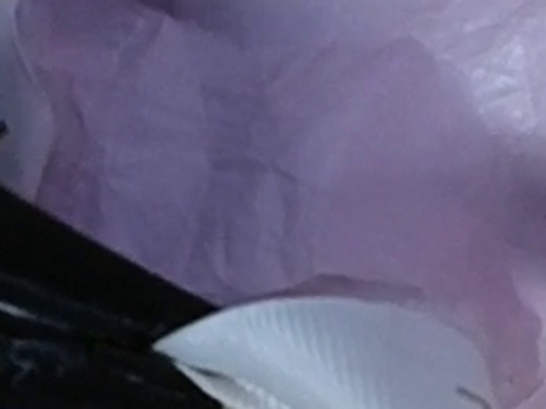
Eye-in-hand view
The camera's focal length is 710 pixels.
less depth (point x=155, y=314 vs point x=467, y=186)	point x=155, y=314
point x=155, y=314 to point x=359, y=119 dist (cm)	5.7
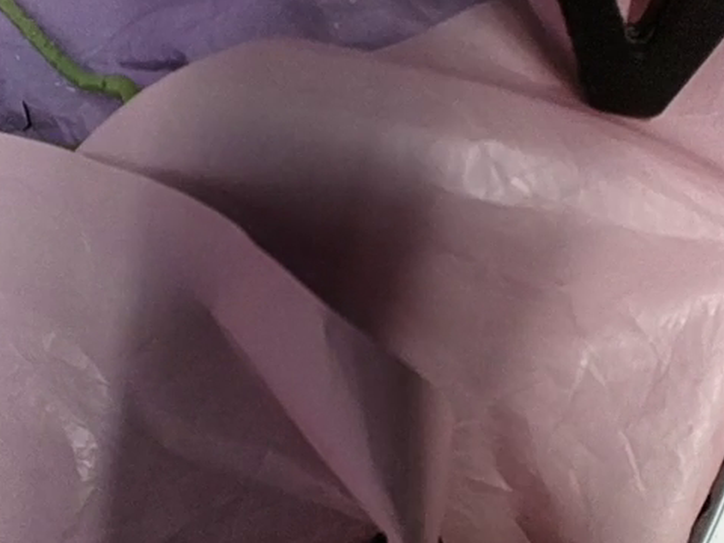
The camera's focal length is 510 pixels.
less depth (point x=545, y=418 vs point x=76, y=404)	point x=545, y=418
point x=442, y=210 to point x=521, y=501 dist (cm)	6.0
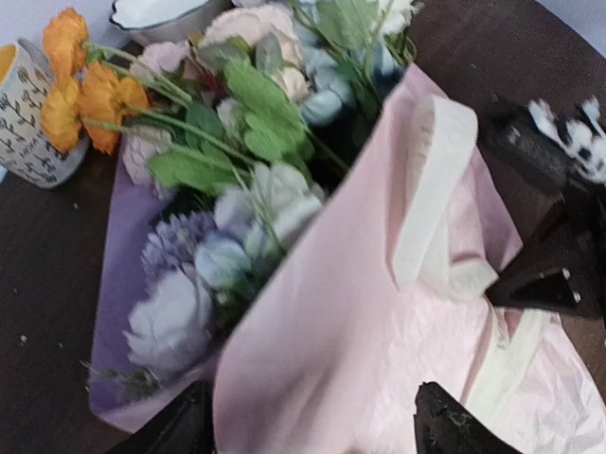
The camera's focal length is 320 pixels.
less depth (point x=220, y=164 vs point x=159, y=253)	point x=159, y=253
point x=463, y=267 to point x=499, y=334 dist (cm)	5.2
